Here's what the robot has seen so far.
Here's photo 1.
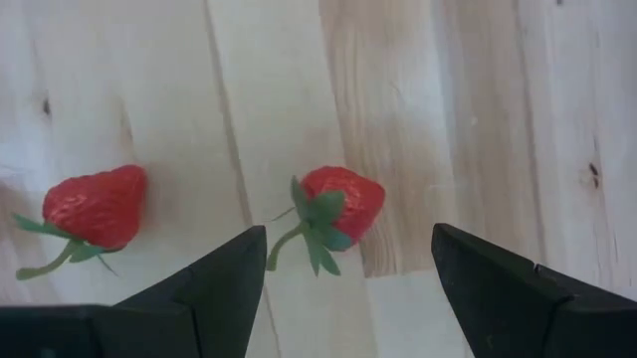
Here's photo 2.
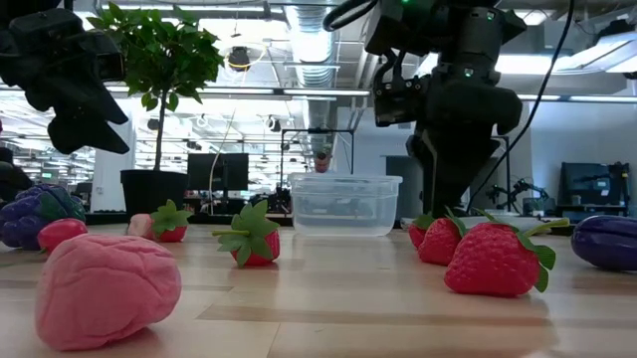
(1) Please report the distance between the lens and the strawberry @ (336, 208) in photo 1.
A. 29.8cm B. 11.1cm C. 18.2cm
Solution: B
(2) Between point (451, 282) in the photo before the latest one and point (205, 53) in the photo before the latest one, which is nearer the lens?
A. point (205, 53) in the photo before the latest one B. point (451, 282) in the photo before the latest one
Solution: B
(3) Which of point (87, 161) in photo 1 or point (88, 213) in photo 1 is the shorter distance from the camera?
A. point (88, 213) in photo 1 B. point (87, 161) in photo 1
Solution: A
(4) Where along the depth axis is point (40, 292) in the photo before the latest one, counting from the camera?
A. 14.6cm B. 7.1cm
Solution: A
